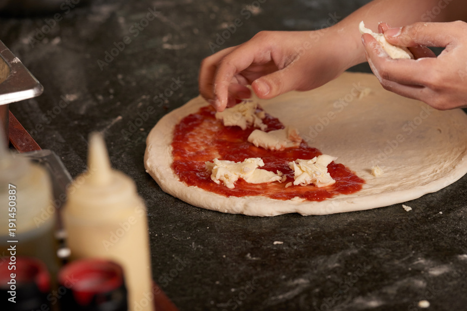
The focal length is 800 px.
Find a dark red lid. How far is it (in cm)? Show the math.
Position in the image: (90, 278)
Edge pixels: (58, 281), (122, 275)
Apparent span = sqrt((122 - 58)^2 + (281 - 275)^2) = 64 px
Actual span: about 4.1 cm
Distance from the camera = focal length * actual span / apparent span = 800 * 4.1 / 64 = 51.2 cm
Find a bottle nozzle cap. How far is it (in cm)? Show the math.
Position in the image: (98, 160)
Edge pixels: (95, 132), (100, 184)
Apparent span = sqrt((100 - 95)^2 + (184 - 132)^2) = 52 px
Actual span: about 3.4 cm
Distance from the camera = focal length * actual span / apparent span = 800 * 3.4 / 52 = 52.3 cm
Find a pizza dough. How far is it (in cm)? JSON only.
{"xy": [345, 137], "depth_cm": 85.5}
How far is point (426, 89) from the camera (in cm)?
70.3
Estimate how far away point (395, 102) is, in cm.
91.2
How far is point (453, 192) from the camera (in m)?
0.77
